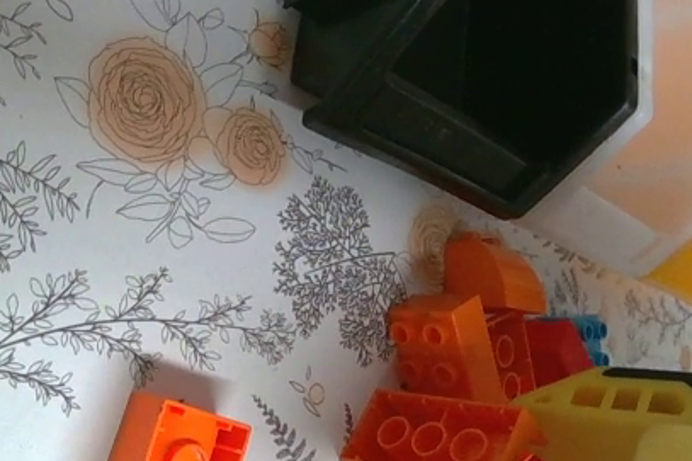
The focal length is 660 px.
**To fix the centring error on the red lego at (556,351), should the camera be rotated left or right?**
right

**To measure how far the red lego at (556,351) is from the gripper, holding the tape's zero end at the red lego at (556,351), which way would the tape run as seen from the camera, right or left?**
left

